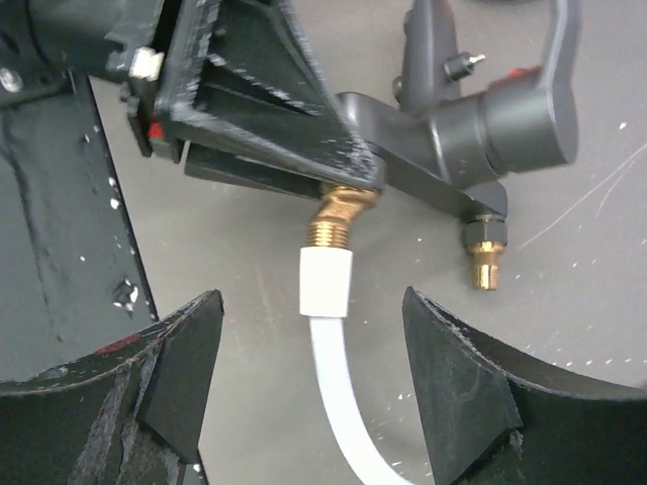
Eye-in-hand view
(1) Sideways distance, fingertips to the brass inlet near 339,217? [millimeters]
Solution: Close to 11 millimeters to the right.
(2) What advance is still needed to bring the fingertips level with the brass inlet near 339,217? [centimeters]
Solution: 3.8 centimeters along the approach axis.
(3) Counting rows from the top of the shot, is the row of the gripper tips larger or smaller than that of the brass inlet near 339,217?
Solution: The row number is larger for the gripper tips.
